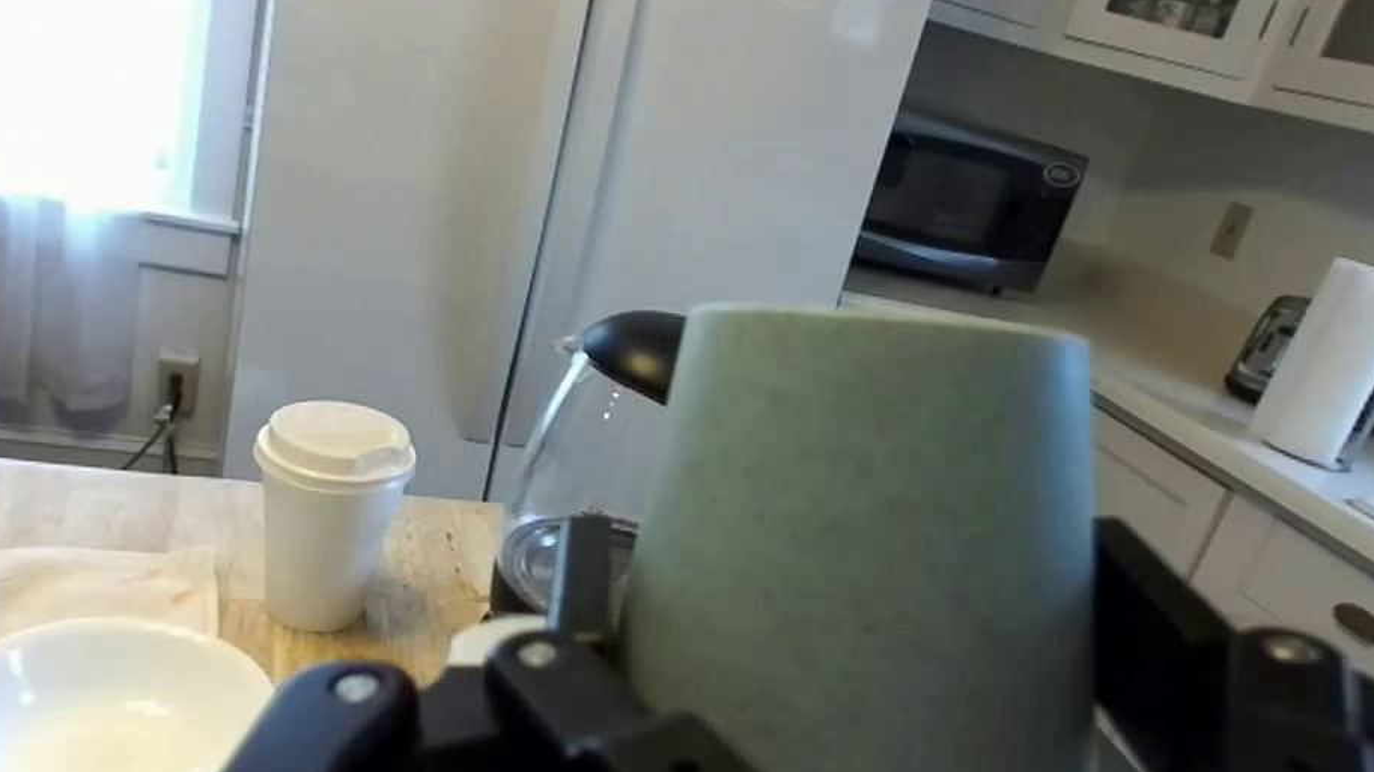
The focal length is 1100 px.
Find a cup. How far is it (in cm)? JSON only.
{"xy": [334, 450], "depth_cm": 62.0}
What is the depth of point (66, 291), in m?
2.187
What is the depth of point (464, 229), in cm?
160.2
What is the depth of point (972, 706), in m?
0.129
